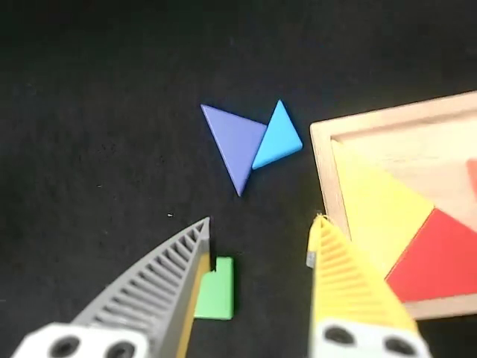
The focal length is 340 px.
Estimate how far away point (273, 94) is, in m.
0.225
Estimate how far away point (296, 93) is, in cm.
22.2
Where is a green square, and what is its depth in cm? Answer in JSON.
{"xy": [214, 305], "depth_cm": 20.0}
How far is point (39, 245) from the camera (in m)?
0.235
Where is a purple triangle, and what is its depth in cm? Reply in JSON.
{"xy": [237, 134], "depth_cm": 21.5}
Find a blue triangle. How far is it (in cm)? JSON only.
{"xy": [280, 142], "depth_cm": 21.1}
